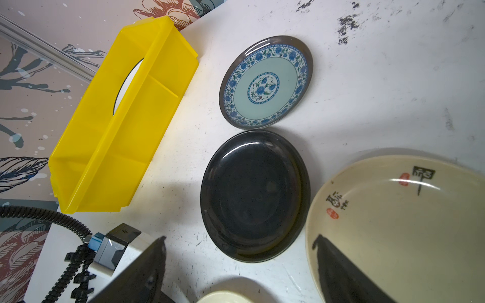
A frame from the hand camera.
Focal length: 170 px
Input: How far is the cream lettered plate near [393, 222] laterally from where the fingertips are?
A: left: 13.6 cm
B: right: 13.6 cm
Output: B
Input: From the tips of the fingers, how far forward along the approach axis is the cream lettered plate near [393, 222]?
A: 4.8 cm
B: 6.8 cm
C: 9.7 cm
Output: A
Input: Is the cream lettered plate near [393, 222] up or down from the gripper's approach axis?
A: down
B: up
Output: A
